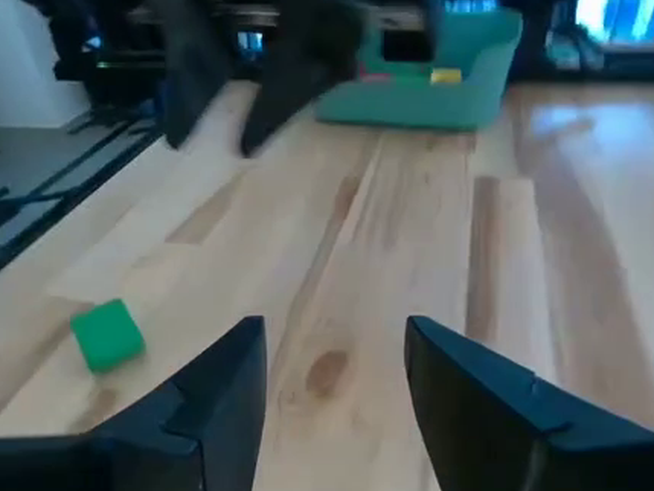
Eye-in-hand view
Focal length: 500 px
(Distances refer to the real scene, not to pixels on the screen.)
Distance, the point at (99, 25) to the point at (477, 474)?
79.0cm
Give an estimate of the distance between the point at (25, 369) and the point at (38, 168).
257.1cm
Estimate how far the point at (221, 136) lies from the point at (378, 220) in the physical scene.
22.1cm
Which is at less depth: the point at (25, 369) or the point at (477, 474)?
the point at (477, 474)
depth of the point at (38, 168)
243.0cm
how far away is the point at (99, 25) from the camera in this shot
69.1cm
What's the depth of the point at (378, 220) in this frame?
36.1cm
